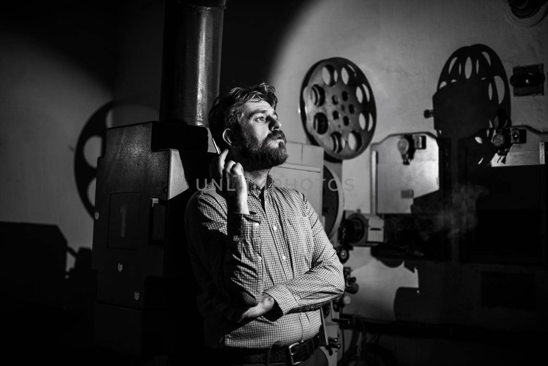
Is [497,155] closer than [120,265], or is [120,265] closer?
[120,265]

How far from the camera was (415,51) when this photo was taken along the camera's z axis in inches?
156

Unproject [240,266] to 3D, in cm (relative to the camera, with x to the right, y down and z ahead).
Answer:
(-11, 26, 150)

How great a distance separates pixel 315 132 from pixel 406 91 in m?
0.87

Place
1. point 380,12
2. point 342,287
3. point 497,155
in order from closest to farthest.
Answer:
point 342,287, point 497,155, point 380,12

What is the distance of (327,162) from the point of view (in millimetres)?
4176

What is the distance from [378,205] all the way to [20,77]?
3033 millimetres

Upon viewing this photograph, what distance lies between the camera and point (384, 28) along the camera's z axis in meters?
4.12

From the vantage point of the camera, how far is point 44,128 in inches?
148

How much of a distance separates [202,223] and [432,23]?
3063 mm

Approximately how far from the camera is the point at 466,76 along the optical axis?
3.74 m

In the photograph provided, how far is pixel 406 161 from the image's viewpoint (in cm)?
392

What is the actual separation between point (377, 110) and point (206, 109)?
7.32ft

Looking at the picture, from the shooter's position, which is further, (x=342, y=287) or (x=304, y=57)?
(x=304, y=57)

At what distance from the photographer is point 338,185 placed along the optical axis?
3125 millimetres

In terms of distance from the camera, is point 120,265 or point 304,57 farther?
point 304,57

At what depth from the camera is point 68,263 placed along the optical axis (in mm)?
3895

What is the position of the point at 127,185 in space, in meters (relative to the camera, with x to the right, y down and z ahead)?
(-0.65, 0.01, 2.09)

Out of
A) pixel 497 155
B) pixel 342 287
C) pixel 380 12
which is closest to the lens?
pixel 342 287

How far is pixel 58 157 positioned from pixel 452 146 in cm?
317

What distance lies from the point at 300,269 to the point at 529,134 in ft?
7.86

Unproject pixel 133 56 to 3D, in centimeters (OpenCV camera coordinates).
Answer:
(-132, -119, 444)

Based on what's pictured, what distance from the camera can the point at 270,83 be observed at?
4.29 metres
